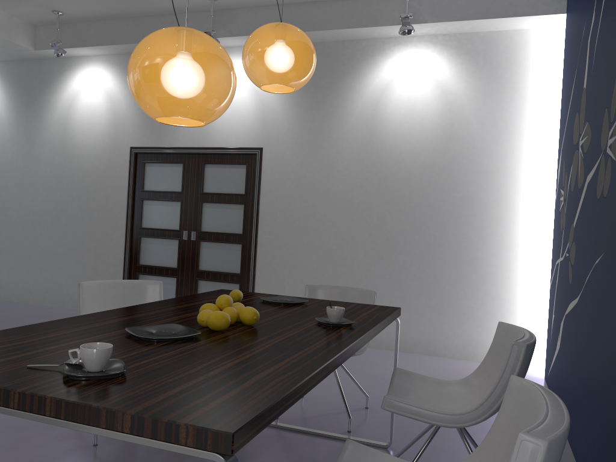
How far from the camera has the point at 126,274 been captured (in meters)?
6.48

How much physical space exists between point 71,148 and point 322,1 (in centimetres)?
368

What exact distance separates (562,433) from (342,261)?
4.48m

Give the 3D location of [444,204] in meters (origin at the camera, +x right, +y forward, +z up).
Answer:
(1.35, 5.27, 0.26)

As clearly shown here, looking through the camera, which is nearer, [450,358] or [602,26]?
[602,26]

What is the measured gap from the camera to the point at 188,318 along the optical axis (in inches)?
89.2

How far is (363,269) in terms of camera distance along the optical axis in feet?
18.2

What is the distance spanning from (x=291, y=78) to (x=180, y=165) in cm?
409

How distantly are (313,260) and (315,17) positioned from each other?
2.51 metres

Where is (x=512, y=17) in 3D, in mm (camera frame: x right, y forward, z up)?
(1846, 4809, 1928)

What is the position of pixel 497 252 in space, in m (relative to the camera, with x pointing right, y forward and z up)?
(1.81, 5.11, -0.20)

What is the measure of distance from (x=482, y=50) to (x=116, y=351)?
15.5ft

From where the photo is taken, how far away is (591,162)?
301 cm

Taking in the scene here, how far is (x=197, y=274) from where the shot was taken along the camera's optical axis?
6.19 metres

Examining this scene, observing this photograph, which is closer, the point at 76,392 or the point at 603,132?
the point at 76,392

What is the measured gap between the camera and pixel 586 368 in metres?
2.79

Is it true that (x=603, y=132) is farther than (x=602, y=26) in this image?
No

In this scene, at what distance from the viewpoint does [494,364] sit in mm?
2478

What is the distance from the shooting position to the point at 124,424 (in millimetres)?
1133

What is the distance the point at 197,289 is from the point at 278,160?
1.77m

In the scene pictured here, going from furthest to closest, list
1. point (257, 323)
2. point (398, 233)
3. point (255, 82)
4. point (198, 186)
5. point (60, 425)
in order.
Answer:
point (198, 186)
point (398, 233)
point (255, 82)
point (257, 323)
point (60, 425)

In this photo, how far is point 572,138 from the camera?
12.5 ft

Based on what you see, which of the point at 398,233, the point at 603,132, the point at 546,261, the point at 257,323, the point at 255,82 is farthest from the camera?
the point at 398,233
